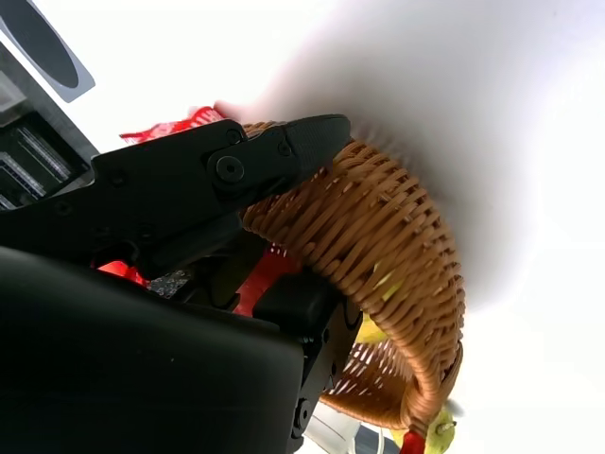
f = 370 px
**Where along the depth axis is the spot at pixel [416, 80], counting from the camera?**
6.6 in

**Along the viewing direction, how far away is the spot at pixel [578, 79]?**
5.2 in

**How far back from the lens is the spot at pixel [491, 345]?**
11.8 in

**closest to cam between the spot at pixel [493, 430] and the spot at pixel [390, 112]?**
the spot at pixel [390, 112]

